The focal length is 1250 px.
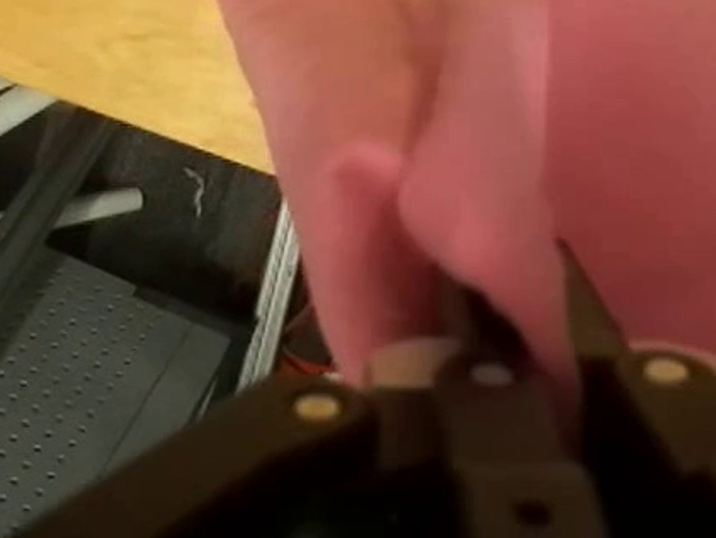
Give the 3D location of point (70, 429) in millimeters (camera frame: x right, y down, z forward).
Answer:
(-282, 156, 1225)

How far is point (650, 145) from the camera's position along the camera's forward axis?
18.6cm

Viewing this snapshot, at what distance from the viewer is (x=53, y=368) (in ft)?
4.22

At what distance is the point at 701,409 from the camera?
0.13 meters

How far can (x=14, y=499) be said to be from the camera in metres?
1.13

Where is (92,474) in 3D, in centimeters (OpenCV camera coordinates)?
(-25.3, 19.4, 119.5)

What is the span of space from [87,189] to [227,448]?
4.890 feet

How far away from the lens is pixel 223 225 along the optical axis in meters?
1.56

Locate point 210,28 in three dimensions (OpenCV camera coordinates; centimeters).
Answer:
(-6.5, -10.6, 53.7)

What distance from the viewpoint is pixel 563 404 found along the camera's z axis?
0.459 ft

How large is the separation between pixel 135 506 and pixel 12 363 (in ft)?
3.97

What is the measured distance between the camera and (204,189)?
5.071ft

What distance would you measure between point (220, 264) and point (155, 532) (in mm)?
1490

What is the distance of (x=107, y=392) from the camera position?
1.28 m

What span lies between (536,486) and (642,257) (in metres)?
0.08

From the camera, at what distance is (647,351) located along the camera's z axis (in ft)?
0.45
